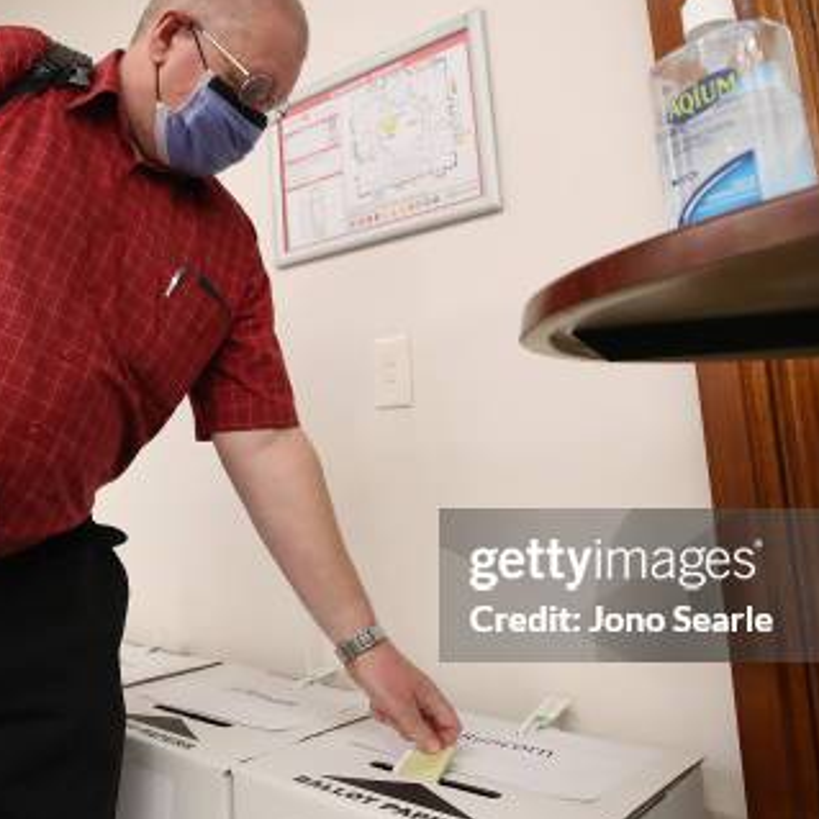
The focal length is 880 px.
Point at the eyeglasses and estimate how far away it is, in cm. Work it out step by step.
Pixel: (247, 80)
Edges: (191, 26), (281, 116)
Apparent span = sqrt((281 - 191)^2 + (116 - 26)^2) = 127 px
Physical span: about 13.7 cm
Distance = focal length * physical span / apparent span = 880 * 13.7 / 127 = 94.9 cm
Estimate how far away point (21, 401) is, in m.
0.824
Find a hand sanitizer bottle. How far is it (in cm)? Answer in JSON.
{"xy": [727, 103], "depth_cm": 64.6}
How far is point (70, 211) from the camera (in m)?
0.884
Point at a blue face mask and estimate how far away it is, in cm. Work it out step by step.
Pixel: (206, 129)
Edges: (157, 139), (263, 119)
Apparent span = sqrt((263 - 157)^2 + (139 - 119)^2) = 108 px
Physical span: about 11.4 cm
Distance = focal length * physical span / apparent span = 880 * 11.4 / 108 = 92.9 cm
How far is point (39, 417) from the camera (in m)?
0.834
